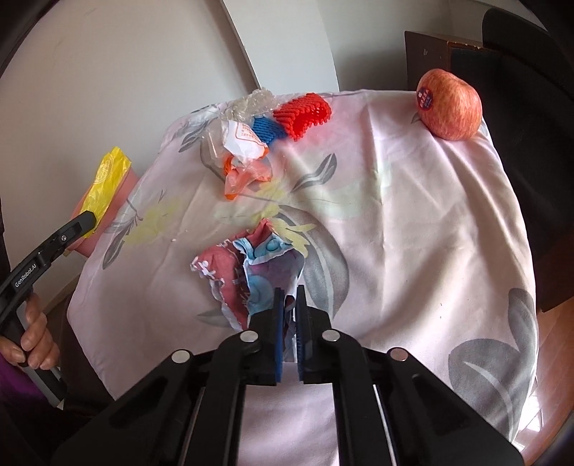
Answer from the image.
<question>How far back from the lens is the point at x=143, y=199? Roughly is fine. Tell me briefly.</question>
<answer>Depth: 0.28 metres.</answer>
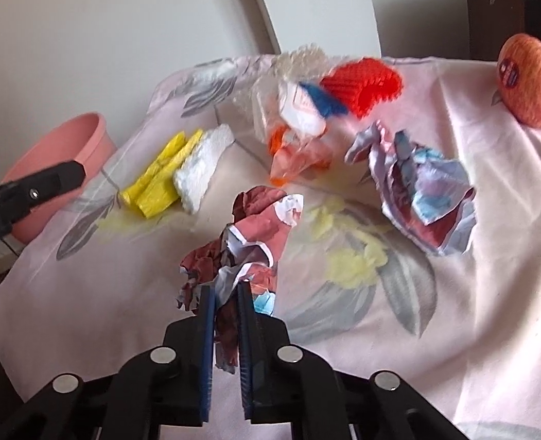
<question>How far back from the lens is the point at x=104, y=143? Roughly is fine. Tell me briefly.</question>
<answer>Depth: 0.35 metres.</answer>
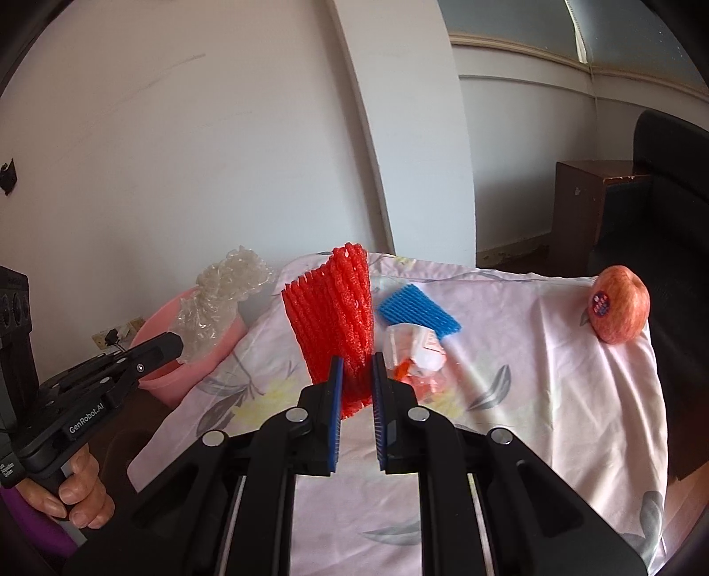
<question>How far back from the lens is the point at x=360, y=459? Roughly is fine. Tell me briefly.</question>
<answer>Depth: 0.19 metres.</answer>
